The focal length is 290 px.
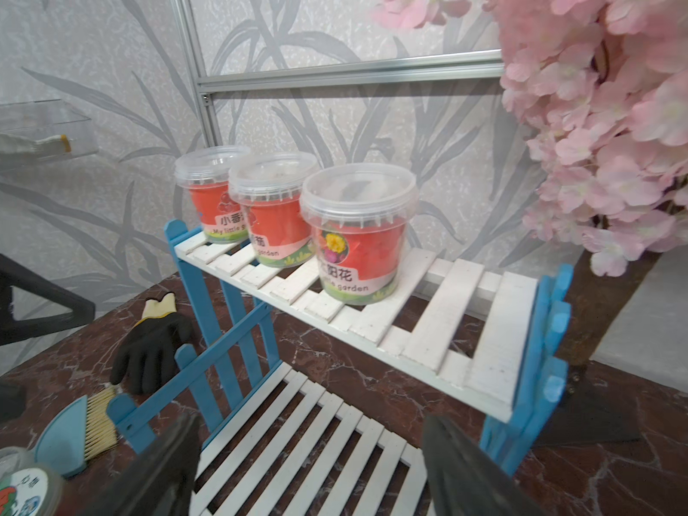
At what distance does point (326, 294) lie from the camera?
197 millimetres

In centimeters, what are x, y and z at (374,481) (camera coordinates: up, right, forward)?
(-24.0, 3.3, 33.8)

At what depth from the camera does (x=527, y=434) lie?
0.450 ft

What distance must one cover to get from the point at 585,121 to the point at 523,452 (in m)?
0.259

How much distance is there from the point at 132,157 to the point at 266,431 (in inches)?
25.15

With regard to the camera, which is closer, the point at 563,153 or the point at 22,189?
the point at 563,153

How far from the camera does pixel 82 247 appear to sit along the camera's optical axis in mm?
582

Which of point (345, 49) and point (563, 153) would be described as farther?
point (345, 49)

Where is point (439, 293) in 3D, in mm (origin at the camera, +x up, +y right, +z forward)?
(-22, 60, 197)

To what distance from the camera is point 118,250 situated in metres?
0.646

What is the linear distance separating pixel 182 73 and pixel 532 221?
79.1 centimetres

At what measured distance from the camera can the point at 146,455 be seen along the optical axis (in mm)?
66

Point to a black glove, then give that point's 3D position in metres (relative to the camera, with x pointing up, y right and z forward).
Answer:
[152,352], at (-0.157, -0.340, 0.475)

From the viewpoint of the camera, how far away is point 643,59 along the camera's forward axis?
230 millimetres

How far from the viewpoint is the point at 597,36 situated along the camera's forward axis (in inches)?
9.74

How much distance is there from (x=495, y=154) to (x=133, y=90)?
2.428 ft

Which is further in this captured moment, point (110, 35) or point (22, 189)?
point (110, 35)

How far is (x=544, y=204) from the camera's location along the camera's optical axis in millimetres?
327

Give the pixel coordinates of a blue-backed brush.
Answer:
(85, 429)
